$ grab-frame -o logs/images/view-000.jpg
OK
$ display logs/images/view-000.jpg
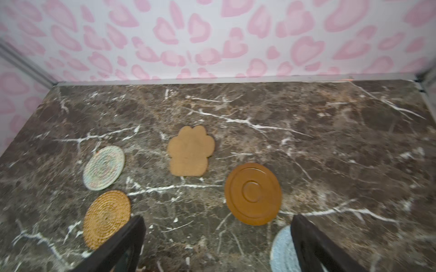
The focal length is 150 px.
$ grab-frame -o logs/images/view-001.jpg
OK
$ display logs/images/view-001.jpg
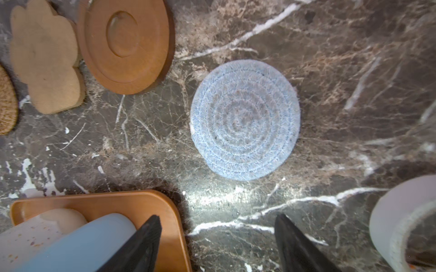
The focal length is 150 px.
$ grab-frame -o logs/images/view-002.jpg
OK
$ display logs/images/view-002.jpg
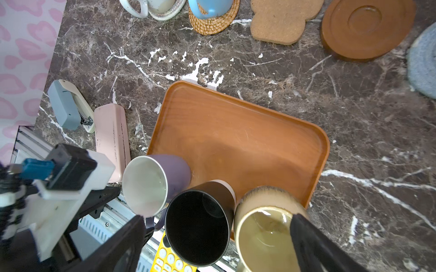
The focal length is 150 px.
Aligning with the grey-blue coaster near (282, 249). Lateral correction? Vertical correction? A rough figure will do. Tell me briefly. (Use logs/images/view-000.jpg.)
About 0.11m to the right and 0.19m down.
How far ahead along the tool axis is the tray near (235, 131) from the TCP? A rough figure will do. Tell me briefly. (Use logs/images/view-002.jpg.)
Around 0.19m forward.
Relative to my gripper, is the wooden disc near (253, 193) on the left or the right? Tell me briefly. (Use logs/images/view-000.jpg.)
Right, as far as I can tell.
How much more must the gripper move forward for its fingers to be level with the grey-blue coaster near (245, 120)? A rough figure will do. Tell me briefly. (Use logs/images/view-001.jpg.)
Roughly 0.07m.
